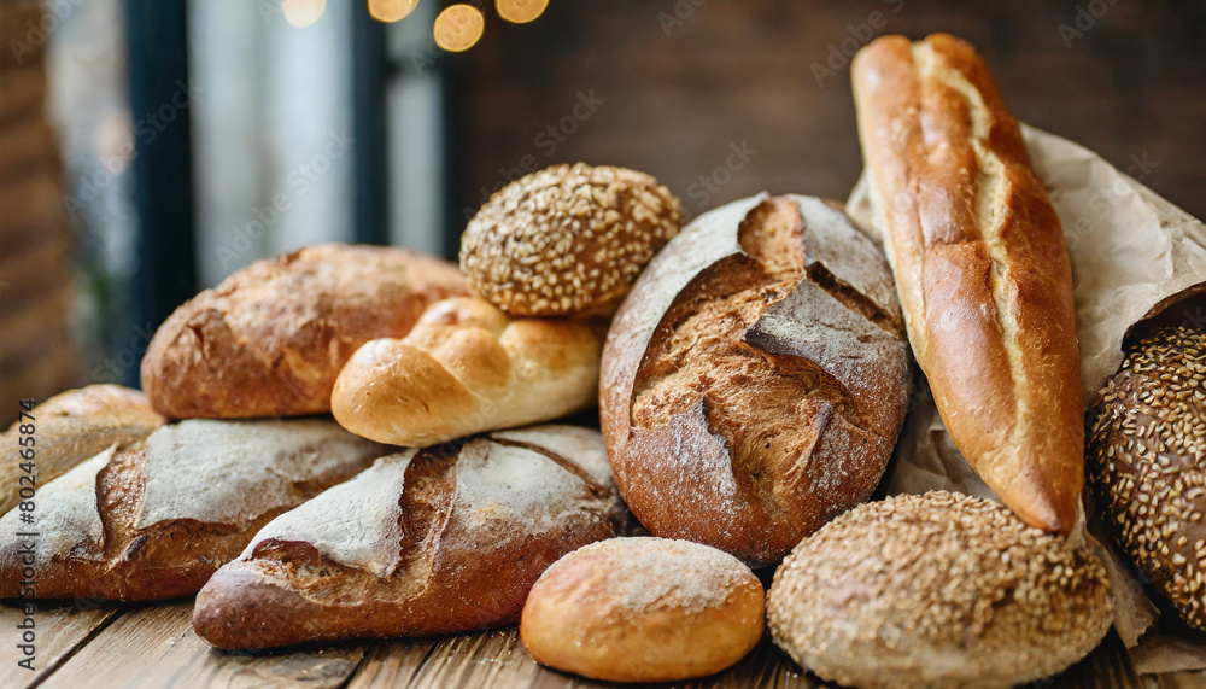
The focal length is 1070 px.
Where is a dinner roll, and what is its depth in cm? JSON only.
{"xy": [643, 612], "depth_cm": 50.6}
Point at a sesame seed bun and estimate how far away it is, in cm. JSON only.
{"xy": [567, 240], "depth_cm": 67.0}
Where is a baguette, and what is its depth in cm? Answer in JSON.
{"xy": [976, 269], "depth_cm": 58.7}
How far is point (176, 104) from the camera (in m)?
0.88
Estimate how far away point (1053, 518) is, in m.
0.51
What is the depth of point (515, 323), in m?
0.69
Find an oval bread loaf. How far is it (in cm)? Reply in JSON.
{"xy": [417, 542], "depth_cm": 58.4}
